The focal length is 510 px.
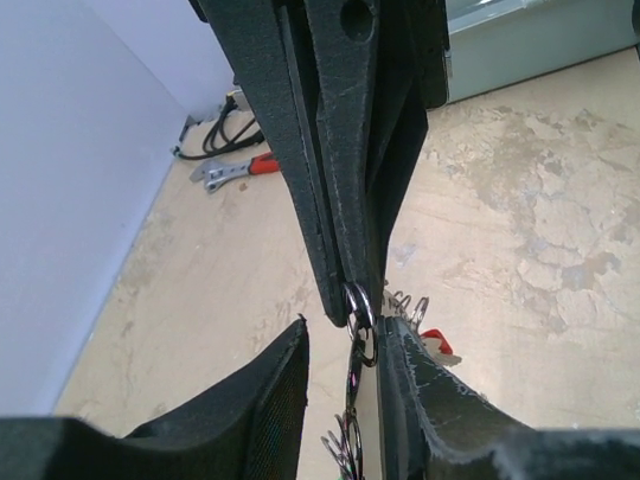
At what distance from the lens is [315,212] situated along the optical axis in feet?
0.44

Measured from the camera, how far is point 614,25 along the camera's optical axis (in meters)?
0.49

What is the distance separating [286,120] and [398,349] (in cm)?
6.2

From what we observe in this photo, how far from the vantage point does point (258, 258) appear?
2.055 ft

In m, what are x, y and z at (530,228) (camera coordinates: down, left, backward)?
(-0.011, -0.194, -0.450)

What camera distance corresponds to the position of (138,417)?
0.58m

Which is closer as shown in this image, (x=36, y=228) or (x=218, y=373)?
(x=218, y=373)

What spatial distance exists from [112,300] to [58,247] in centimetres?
10.2

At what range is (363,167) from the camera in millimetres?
129

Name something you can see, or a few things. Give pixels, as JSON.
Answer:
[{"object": "keyring", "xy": [352, 427]}]

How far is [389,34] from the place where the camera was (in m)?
0.14

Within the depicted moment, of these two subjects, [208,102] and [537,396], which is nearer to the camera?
[537,396]

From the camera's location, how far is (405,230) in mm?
529

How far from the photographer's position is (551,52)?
0.52 m

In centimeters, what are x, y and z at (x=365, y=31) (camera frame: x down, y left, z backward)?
(-4.9, -1.1, -12.0)

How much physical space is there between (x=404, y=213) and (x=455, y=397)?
466 mm

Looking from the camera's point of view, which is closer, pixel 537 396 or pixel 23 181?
pixel 537 396

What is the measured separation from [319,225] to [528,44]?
48.6 cm
